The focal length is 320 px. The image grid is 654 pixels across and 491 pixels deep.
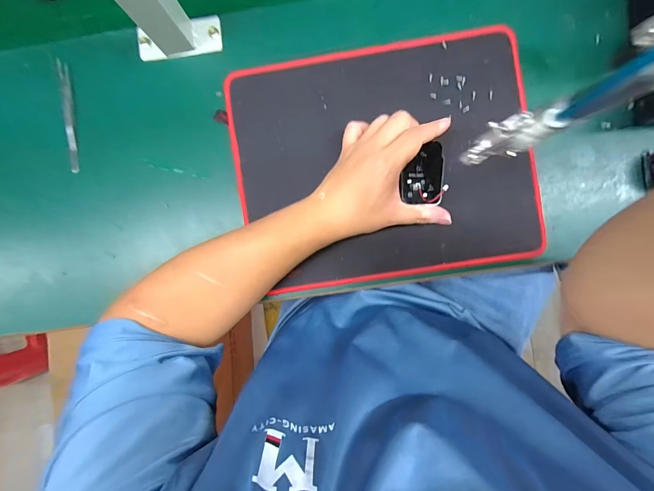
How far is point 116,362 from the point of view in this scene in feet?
0.907

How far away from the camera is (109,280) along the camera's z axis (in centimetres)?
42.1

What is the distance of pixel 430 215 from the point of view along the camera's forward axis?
0.342m

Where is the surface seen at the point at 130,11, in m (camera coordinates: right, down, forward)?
(-0.187, -0.223, 0.310)

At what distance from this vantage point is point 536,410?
262mm

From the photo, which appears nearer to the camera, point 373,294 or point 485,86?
point 485,86

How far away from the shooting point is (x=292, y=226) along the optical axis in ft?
1.095

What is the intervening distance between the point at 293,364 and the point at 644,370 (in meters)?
0.288

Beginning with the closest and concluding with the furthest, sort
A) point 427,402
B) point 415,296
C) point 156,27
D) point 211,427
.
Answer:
1. point 211,427
2. point 427,402
3. point 156,27
4. point 415,296

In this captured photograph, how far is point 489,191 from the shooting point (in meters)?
0.405

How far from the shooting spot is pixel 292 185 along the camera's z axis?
0.415 metres

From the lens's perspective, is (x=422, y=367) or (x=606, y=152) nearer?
(x=422, y=367)

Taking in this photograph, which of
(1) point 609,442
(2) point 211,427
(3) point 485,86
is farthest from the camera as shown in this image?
(3) point 485,86

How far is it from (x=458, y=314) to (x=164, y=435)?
0.374 metres

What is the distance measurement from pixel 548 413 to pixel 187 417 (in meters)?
0.287

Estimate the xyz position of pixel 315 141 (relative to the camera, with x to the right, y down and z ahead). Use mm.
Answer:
(-14, -131, 408)

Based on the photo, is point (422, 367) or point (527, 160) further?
point (527, 160)

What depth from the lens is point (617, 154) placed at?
1.226ft

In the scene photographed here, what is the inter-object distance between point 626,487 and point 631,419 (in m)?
0.050

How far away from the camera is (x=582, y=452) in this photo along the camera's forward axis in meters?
0.219

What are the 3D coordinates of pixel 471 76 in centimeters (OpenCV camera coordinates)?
(16.7, -19.4, 37.3)

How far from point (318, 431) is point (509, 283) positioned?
380mm

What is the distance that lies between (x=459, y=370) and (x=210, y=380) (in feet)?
0.832
